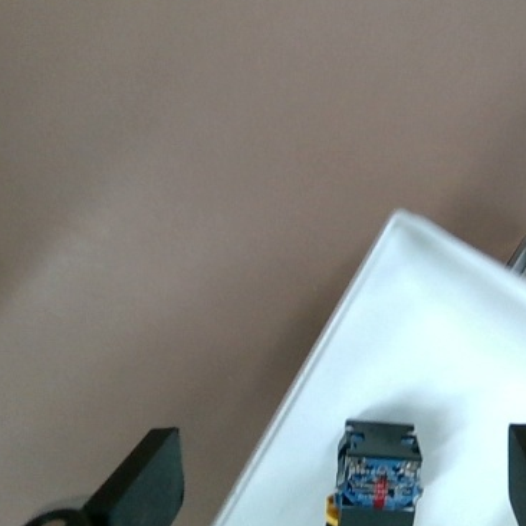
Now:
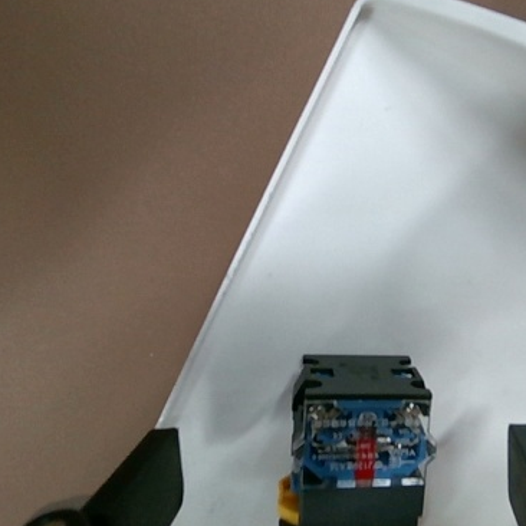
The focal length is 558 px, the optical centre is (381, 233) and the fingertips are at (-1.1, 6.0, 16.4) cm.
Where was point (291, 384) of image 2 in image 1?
[337, 439]
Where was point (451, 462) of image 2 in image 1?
[433, 496]
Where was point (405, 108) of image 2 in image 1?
[419, 280]
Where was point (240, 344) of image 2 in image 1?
[310, 413]
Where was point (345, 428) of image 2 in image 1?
[368, 475]
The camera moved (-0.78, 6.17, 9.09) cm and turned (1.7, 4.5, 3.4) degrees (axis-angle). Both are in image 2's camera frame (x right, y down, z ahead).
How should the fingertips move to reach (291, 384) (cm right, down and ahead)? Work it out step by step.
Match in image 1: (337, 439)
Lens distortion: small
With the camera's turn undone = (337, 439) rotated by (-1.7, -4.5, -3.4) degrees = (305, 464)
Shift in y = 464 - 384 = 80 px
Pixels from centre = 464 - 233 = 231 px
Depth = (focal length * move down - pixels from centre * move ahead) / shift = (558 * 6.17 - 231 * 9.09) / 80 = (3442.86 - 2099.79) / 80 = 1343.07 / 80 = 16.8 cm
Right of the camera = (x - centre x) * depth / focal length = (291 - 381) * 16.8 / 558 = -2.7 cm
Down from the camera = (y - centre y) * depth / focal length = (384 - 233) * 16.8 / 558 = 4.5 cm
Offset = (right, down, depth) - fingertips = (-2.7, 4.5, 16.8) - (-1.1, 6.0, 16.4) = (-1.6, -1.5, 0.4) cm
Between the fingers? maybe
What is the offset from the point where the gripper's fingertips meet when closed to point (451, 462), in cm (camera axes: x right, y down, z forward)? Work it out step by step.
Match in image 1: (433, 496)
Lens distortion: small
With the camera's turn undone = (433, 496) rotated by (-1.7, -4.5, -3.4) degrees = (406, 513)
Shift in y = 513 - 462 = 51 px
Pixels from centre = 513 - 233 = 280 px
Depth = (focal length * move down - pixels from centre * move ahead) / shift = (558 * 6.17 - 280 * 9.09) / 51 = (3442.86 - 2545.2) / 51 = 897.66 / 51 = 17.6 cm
Right of the camera = (x - centre x) * depth / focal length = (451 - 381) * 17.6 / 558 = 2.2 cm
Down from the camera = (y - centre y) * depth / focal length = (462 - 233) * 17.6 / 558 = 7.2 cm
Offset = (right, down, depth) - fingertips = (2.2, 7.2, 17.6) - (-1.1, 6.0, 16.4) = (3.3, 1.2, 1.2) cm
Between the fingers? maybe
